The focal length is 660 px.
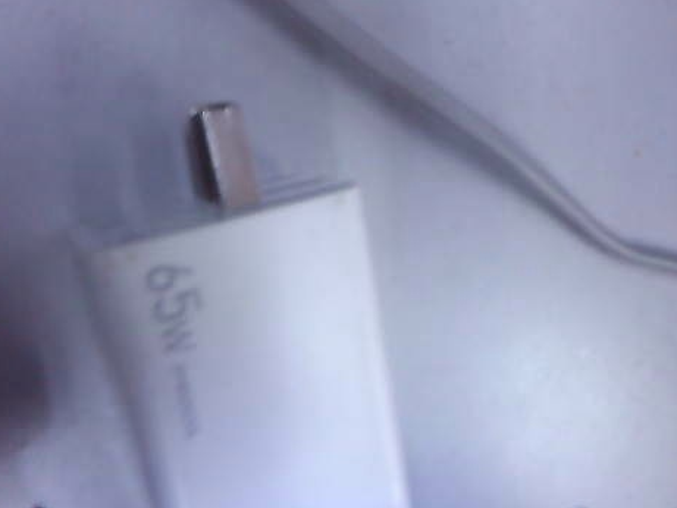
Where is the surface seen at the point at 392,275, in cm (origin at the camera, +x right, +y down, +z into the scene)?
(1.3, 0.5, 15.4)

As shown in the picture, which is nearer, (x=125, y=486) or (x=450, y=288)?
(x=125, y=486)

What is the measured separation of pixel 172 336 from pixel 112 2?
65 millimetres

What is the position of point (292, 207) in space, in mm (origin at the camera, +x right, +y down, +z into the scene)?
(-7, -7, 96)

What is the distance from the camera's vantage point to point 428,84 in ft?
0.49

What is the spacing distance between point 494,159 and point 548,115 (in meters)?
0.02

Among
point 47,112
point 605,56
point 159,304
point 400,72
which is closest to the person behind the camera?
point 159,304

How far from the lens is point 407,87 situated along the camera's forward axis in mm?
147

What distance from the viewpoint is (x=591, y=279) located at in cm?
18.0

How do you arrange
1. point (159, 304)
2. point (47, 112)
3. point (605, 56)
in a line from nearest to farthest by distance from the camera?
point (159, 304)
point (47, 112)
point (605, 56)

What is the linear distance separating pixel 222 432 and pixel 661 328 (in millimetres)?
150

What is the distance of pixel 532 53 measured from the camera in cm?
15.9

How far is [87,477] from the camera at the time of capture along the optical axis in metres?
0.13

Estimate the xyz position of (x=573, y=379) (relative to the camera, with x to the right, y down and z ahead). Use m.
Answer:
(0.066, 0.035, 0.184)

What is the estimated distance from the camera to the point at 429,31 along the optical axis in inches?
5.78

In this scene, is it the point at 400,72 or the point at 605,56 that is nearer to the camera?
the point at 400,72

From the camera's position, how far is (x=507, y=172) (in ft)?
0.53

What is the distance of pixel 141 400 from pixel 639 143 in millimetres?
148

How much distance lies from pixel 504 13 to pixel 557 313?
0.257ft

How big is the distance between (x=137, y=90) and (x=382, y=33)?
5.2cm

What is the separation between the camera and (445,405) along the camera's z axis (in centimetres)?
16.7

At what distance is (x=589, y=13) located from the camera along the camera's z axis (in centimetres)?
16.4

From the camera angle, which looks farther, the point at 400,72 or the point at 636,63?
the point at 636,63
